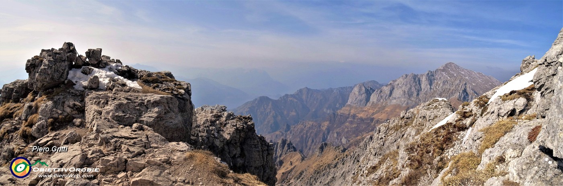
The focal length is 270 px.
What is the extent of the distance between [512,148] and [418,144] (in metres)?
19.5

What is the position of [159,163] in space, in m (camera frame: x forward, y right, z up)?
(19.69, -9.02, -5.20)

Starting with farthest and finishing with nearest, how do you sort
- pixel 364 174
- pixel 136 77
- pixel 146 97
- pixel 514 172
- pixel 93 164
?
pixel 364 174 > pixel 136 77 > pixel 146 97 > pixel 93 164 > pixel 514 172

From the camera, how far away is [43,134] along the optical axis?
80.3 ft

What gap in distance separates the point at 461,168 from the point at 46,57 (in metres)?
42.4

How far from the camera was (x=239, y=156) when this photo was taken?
61875mm

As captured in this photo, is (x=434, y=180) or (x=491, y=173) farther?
(x=434, y=180)

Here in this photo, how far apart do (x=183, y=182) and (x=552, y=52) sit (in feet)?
94.6

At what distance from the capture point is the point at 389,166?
42562mm

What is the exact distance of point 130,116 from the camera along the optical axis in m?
25.3

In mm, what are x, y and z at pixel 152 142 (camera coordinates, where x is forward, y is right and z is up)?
(21875, -10618, -4062)

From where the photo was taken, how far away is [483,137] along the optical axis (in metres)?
23.2

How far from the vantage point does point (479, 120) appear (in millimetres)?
27578

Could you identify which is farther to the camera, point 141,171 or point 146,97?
point 146,97

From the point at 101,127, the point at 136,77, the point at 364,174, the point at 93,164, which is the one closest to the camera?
the point at 93,164

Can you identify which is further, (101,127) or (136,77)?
(136,77)

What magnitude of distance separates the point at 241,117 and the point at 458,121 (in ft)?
159

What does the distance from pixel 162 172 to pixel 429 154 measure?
29.6m

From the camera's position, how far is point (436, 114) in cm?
4794

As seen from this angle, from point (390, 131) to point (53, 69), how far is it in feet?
218

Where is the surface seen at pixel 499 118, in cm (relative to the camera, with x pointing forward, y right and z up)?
(2477, 2028, -236)

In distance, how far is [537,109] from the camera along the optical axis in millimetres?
21359

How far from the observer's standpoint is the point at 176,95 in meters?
31.8
